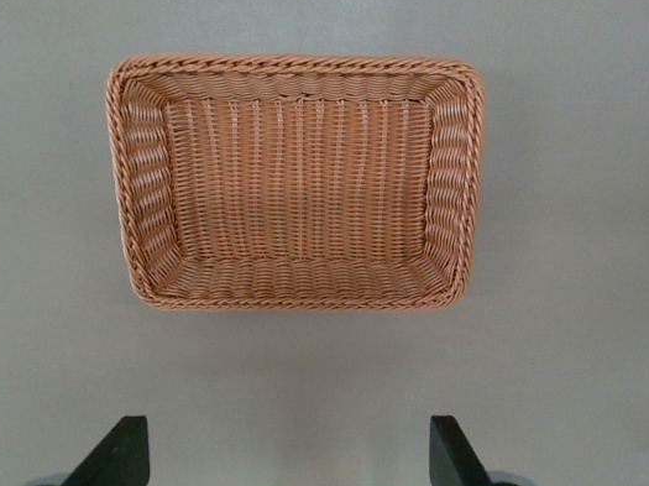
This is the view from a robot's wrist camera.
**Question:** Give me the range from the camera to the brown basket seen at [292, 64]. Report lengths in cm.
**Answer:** 42.2 centimetres.

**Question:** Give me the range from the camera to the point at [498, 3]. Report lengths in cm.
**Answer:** 46.9 centimetres.

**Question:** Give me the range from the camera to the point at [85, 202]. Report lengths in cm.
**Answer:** 51.3 centimetres.

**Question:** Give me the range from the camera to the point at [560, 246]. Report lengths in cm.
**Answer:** 54.5 centimetres.

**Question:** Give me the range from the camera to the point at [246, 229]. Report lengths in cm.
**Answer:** 52.3 centimetres.

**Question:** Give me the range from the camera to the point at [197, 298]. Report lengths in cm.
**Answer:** 48.6 centimetres.

